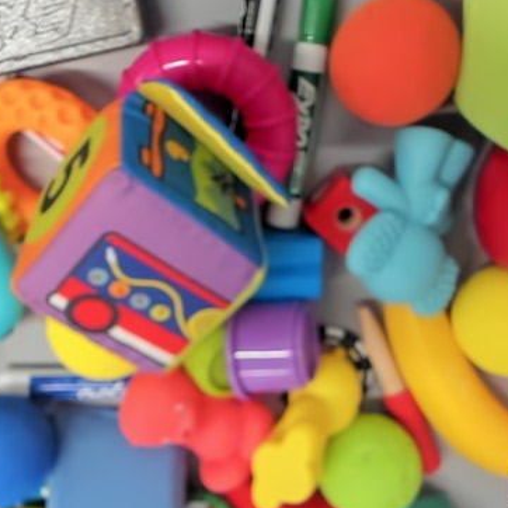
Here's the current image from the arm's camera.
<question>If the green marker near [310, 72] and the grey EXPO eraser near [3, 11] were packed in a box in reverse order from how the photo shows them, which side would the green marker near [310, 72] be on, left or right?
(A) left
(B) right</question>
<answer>A</answer>
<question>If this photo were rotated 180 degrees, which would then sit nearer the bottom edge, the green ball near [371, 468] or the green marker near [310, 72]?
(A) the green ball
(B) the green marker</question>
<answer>B</answer>
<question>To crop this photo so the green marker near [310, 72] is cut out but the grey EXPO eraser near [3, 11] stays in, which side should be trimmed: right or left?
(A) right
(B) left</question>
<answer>A</answer>
